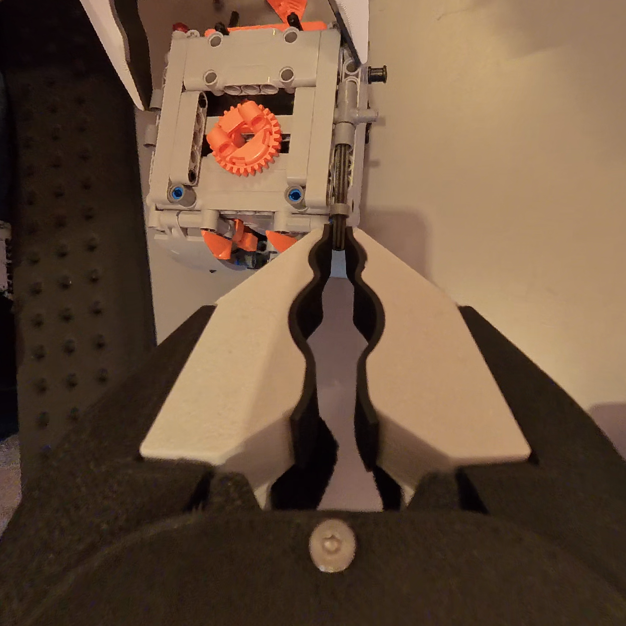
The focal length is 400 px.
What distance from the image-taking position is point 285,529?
0.180 ft

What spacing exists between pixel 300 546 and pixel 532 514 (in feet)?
0.107

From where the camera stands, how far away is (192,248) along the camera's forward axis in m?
0.177

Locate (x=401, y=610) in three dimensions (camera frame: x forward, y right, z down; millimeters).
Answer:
(48, 10, 32)

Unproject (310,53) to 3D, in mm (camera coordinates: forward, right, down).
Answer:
(142, -1, -100)

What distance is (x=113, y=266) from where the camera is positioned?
0.887 ft

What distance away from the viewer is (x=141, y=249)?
0.281 meters

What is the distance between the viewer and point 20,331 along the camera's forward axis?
287 millimetres

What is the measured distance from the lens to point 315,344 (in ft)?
0.823

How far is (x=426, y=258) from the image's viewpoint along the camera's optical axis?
232 millimetres

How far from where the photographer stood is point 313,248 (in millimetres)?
115

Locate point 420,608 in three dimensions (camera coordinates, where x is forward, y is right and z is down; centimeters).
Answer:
(4.8, 1.2, 3.2)

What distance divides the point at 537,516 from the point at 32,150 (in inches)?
14.13

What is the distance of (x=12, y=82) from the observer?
11.63 inches
